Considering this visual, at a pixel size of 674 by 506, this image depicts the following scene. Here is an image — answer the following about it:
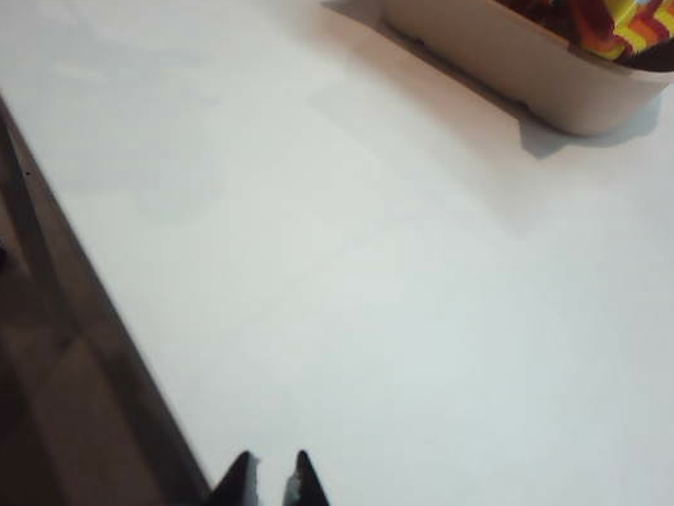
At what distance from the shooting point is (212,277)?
0.209 meters

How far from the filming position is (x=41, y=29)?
0.940 ft

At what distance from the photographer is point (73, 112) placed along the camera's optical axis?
253mm

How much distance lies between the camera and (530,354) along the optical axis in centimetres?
20.9

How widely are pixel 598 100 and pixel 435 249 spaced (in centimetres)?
11.4

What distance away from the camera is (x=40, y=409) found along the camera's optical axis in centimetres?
92.2

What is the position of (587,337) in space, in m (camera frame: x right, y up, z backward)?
(0.093, -0.031, -0.218)

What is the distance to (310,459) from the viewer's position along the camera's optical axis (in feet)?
0.558

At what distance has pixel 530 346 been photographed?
0.695 ft

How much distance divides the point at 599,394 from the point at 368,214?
10.8cm

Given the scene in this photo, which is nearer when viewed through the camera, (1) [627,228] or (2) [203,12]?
(1) [627,228]

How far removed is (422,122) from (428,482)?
17.4cm

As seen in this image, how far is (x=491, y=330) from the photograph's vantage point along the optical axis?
213 millimetres

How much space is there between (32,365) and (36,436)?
0.408 ft

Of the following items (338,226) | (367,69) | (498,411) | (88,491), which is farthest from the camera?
(88,491)

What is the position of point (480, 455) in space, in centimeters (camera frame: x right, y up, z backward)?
(4.5, -6.3, -18.3)

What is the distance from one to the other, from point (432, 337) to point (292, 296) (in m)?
0.052

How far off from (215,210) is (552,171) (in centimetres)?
16.0

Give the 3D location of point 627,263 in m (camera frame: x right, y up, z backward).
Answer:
(0.122, -0.004, -0.246)

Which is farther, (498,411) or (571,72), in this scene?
(571,72)

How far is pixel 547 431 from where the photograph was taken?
192mm

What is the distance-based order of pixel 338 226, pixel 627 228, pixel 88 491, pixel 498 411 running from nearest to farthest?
pixel 498 411, pixel 338 226, pixel 627 228, pixel 88 491

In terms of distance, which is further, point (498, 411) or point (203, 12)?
point (203, 12)
